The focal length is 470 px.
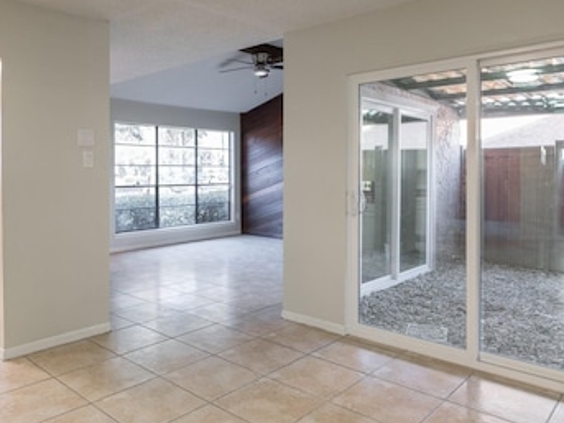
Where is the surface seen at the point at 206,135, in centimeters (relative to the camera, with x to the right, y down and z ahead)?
(-160, -158, 940)

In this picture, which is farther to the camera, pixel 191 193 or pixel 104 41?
pixel 191 193

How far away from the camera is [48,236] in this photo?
337cm

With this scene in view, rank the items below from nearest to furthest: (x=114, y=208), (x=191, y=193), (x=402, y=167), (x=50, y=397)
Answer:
(x=50, y=397) → (x=402, y=167) → (x=114, y=208) → (x=191, y=193)

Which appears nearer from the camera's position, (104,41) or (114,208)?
(104,41)

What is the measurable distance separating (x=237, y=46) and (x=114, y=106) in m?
3.92

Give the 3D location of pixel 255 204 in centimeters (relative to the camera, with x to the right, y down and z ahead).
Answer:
(-60, -17, 984)

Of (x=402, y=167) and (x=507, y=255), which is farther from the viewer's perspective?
(x=402, y=167)

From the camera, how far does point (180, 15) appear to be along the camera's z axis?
3.50m

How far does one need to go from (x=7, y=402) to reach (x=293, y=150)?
274cm

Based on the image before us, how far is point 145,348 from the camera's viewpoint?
347cm

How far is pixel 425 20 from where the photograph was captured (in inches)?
128

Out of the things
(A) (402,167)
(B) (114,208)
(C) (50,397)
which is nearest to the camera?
(C) (50,397)

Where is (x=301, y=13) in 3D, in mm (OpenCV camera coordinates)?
(141, -1540, 3525)

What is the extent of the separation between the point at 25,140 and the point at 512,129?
335cm

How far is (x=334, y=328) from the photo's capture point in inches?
155

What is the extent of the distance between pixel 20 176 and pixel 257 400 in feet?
7.25

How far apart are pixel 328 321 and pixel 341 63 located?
2110 mm

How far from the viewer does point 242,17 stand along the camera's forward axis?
3578 millimetres

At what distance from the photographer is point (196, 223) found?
30.6ft

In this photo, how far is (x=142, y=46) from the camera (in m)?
4.35

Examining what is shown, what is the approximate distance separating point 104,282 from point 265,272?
2810mm

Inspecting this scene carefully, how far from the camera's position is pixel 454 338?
11.6 ft
